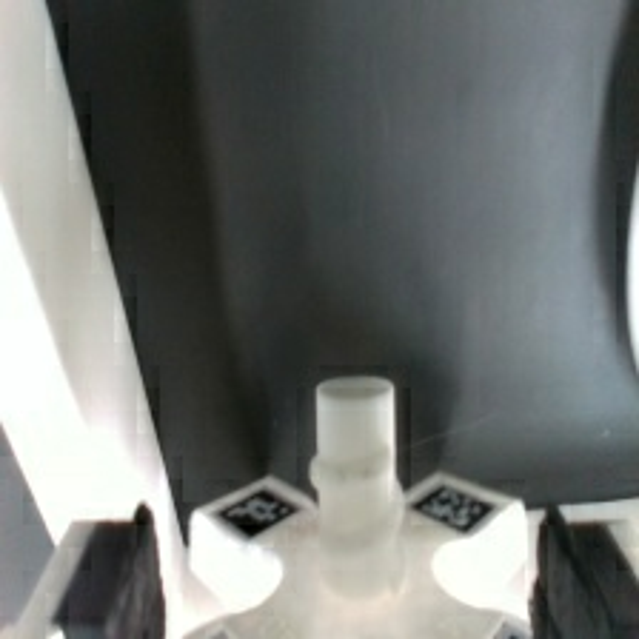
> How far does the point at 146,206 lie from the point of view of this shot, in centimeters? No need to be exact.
approximately 12 centimeters
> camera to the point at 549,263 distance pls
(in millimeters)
approximately 133 millimeters
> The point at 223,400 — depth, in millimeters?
approximately 151 millimeters
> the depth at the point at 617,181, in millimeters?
approximately 124 millimeters
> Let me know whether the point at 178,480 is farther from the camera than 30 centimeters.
no
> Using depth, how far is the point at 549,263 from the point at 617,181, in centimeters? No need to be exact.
approximately 2 centimeters
